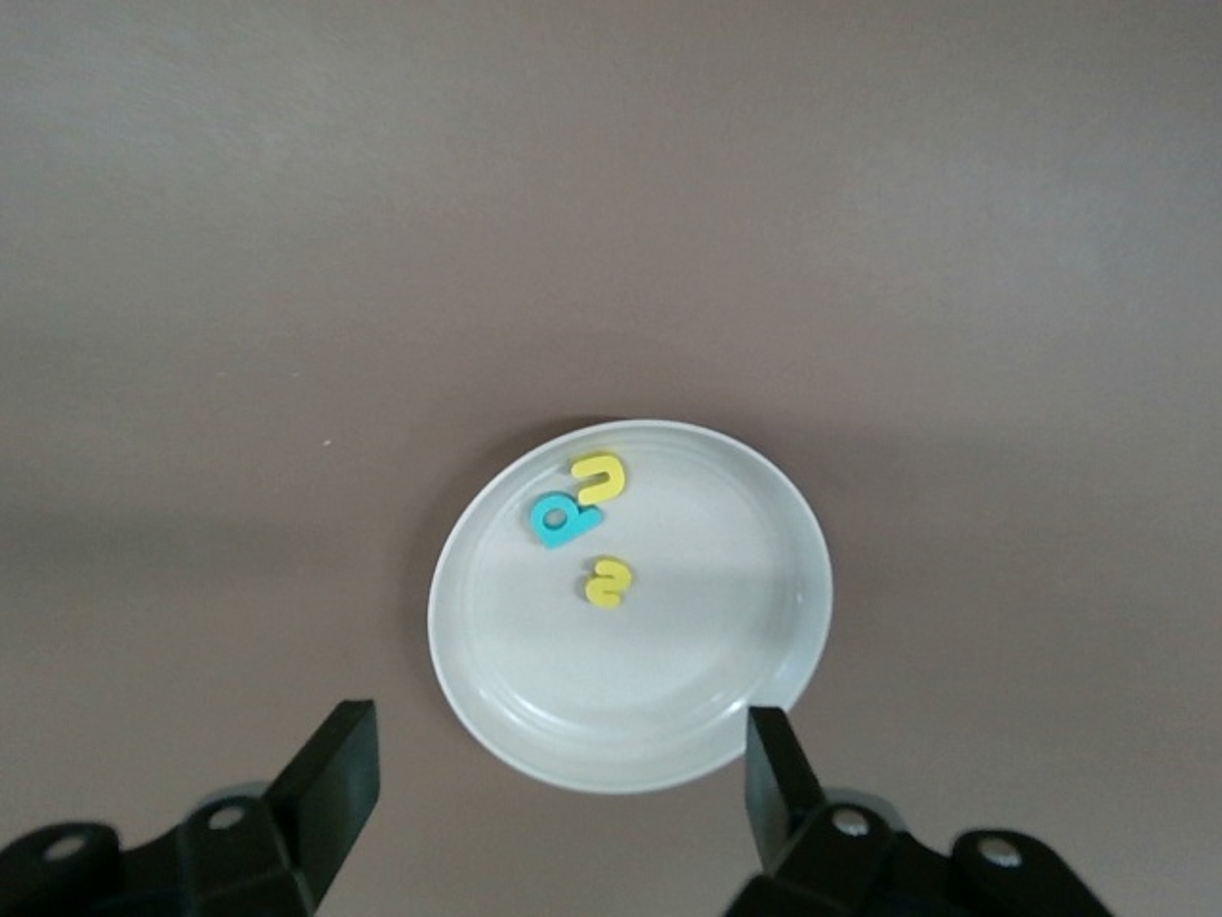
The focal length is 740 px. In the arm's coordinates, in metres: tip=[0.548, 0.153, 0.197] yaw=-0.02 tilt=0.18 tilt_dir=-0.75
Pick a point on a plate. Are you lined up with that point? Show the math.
Plate: at (625, 698)
Where the gripper would land: (532, 491)
Offset right in the image: about 0.044 m
Offset up in the image: about -0.118 m
Image right, in the arm's axes = (cos(yaw), sin(yaw)) = (cos(-0.02), sin(-0.02)) = (1.000, -0.020)
Image up, in the arm's axes = (-sin(yaw), cos(yaw)) = (0.020, 1.000)
Move = offset right * image right + offset up * image up = 0.044 * (1.000, -0.020) + (-0.118) * (0.020, 1.000) = (0.042, -0.119) m
Target = tip + move = (0.548, 0.153) + (0.042, -0.119) = (0.590, 0.034) m
Length of the move = sqrt(0.042^2 + (-0.119)^2) = 0.126 m
Lined up (within 0.02 m)? 0.126 >= 0.02, so no
